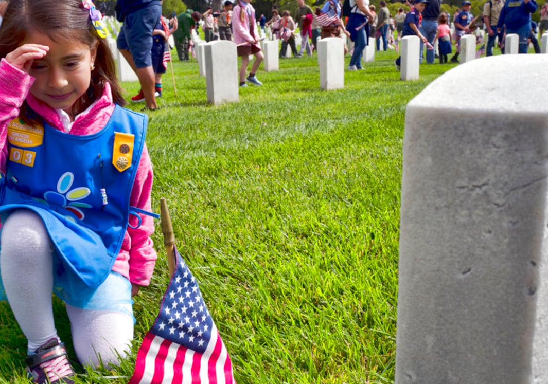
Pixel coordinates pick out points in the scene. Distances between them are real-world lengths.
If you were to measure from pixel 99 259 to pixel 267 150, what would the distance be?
261 cm

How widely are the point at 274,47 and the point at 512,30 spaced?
5.67 metres

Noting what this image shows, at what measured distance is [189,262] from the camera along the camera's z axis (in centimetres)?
254

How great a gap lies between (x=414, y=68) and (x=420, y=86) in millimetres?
1688

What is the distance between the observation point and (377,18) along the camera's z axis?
21.5 metres

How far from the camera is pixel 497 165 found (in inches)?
30.2

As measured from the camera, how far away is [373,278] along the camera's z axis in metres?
2.24

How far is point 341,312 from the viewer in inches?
80.2

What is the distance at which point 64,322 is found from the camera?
2192mm

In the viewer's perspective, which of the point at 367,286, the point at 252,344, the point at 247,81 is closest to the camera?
the point at 252,344

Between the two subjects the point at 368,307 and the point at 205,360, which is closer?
the point at 205,360

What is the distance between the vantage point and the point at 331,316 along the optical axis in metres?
2.01

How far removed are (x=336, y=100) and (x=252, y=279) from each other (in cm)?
530

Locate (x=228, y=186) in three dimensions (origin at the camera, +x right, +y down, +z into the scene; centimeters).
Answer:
(-29, -4, 361)

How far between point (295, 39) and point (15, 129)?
828 inches

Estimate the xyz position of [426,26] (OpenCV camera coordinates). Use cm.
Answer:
(372, -404, 1376)

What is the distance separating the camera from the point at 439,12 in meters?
14.2

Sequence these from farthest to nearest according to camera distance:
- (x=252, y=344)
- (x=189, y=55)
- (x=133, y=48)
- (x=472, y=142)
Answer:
(x=189, y=55) > (x=133, y=48) > (x=252, y=344) > (x=472, y=142)

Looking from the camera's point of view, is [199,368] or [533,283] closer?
[533,283]

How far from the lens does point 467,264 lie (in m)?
0.82

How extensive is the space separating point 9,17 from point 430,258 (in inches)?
66.7

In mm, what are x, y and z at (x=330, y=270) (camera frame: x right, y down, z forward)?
(242, 335, 2383)

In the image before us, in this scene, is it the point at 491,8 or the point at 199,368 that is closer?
the point at 199,368
